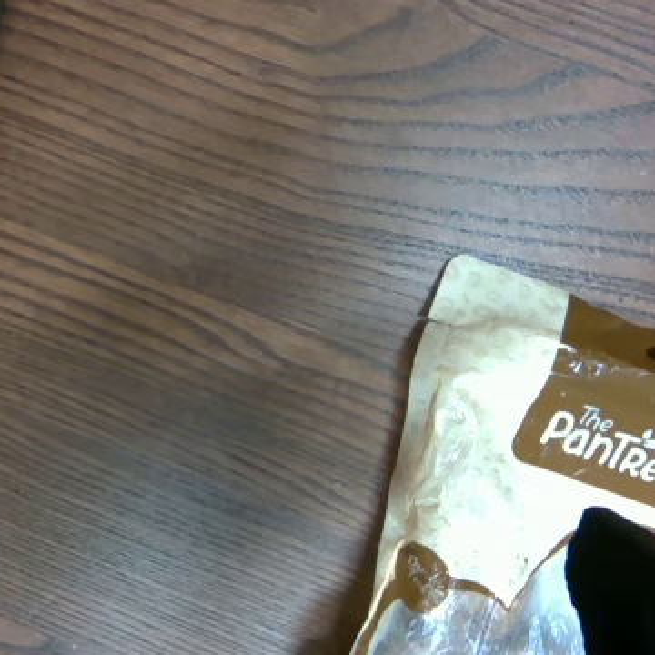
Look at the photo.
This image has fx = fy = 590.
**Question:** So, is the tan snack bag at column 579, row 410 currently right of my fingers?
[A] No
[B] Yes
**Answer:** B

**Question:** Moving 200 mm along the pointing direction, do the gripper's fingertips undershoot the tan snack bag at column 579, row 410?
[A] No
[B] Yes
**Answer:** A

